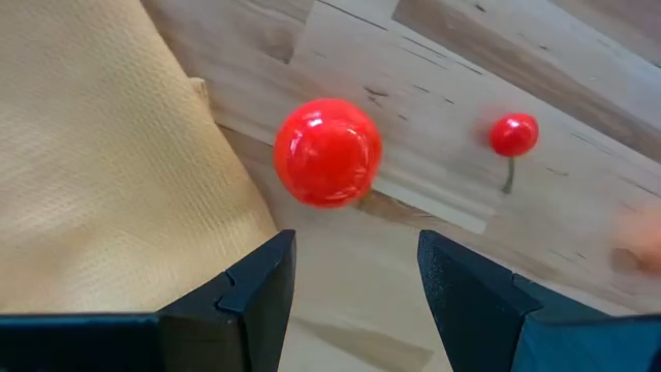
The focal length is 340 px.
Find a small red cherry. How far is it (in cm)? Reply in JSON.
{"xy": [513, 134], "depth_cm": 17.9}
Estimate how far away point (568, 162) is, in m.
0.195
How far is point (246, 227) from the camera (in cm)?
19.2
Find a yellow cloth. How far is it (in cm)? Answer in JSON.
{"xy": [93, 155], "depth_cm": 16.9}
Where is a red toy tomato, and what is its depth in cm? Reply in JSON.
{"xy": [327, 152], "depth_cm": 15.3}
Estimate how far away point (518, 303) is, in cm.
6.2
